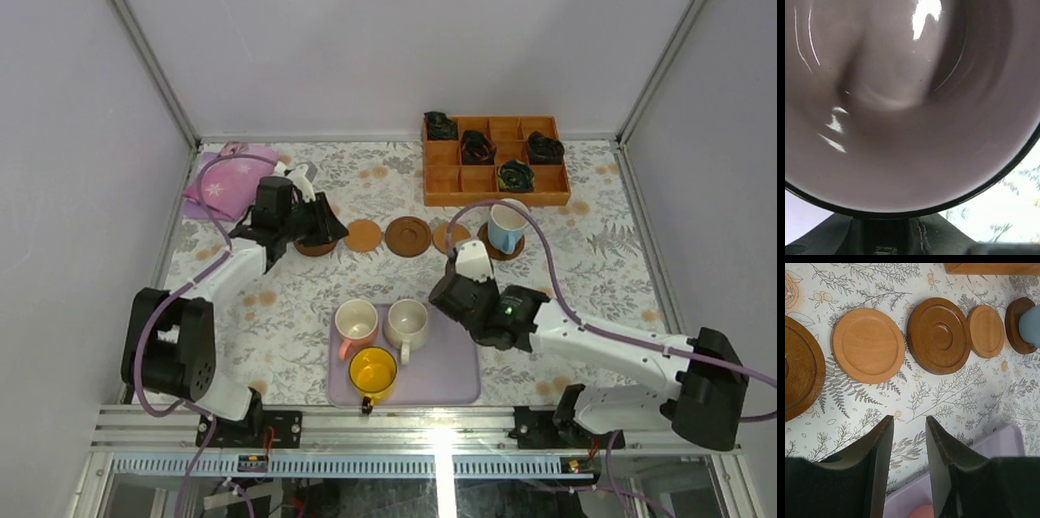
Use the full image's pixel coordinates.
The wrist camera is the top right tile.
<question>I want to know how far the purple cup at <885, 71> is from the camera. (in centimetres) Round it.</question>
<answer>15</answer>
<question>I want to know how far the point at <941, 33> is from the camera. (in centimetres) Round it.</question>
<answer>14</answer>
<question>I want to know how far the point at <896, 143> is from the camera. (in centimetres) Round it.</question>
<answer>12</answer>
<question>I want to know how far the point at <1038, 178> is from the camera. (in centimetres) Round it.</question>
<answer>31</answer>
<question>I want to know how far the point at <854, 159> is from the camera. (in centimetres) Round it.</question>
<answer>11</answer>
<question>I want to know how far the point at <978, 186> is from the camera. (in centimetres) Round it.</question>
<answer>9</answer>
